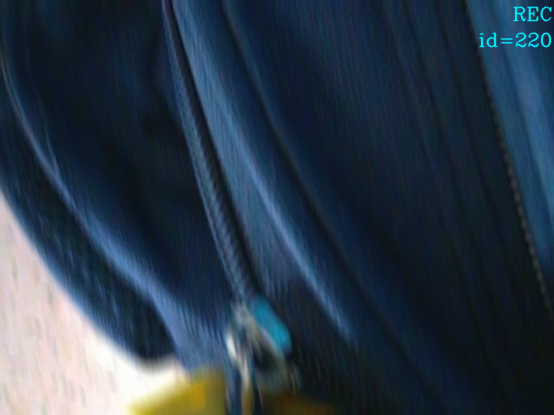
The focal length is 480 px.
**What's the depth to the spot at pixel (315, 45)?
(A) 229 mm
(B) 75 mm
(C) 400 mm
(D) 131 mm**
(B) 75 mm

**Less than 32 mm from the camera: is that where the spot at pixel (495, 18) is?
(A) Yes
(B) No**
(B) No

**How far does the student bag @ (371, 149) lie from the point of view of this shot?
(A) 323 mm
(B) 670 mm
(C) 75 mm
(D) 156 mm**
(C) 75 mm

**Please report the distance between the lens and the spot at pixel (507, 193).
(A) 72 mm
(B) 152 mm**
(A) 72 mm

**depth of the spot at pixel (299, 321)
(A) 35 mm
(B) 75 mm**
(B) 75 mm

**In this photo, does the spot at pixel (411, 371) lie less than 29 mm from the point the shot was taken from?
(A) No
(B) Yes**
(A) No

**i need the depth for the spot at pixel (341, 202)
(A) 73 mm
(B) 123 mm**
(A) 73 mm

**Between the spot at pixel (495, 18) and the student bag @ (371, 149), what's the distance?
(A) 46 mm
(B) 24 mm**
(B) 24 mm

